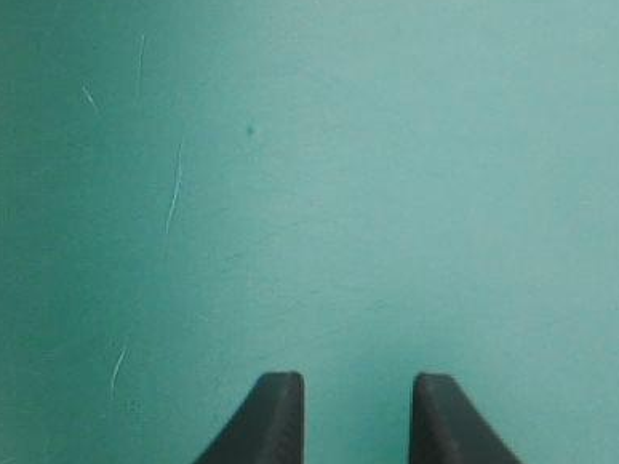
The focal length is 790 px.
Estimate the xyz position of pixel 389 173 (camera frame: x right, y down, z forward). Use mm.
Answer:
(34, -25, 335)

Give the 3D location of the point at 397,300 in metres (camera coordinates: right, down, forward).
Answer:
(0.036, 0.028, 0.325)

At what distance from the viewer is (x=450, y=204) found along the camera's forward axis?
329 millimetres

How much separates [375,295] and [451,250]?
0.037 metres

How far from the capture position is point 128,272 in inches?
13.33

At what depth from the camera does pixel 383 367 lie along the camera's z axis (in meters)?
0.321

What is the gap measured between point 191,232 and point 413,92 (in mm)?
113

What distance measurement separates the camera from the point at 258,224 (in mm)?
336

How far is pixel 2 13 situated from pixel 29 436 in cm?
18.7

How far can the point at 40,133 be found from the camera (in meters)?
0.354

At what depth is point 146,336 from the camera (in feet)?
1.092

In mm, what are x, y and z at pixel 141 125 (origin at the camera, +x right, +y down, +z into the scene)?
(-73, -47, 350)

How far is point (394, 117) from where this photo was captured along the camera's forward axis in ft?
1.111

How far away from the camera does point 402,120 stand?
33.8cm

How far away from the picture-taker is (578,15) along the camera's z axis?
0.337 m

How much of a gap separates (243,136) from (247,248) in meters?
0.049

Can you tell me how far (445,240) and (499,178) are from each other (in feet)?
0.115

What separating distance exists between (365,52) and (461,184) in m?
0.073
